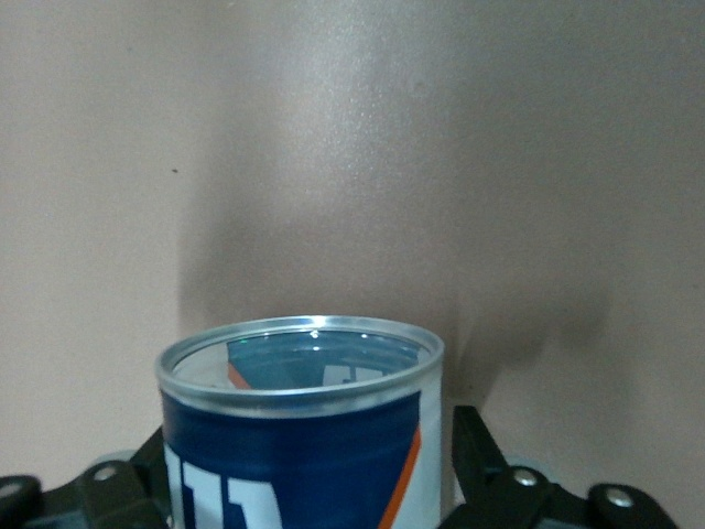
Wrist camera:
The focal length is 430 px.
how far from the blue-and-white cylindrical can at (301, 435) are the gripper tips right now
about 8.4 centimetres

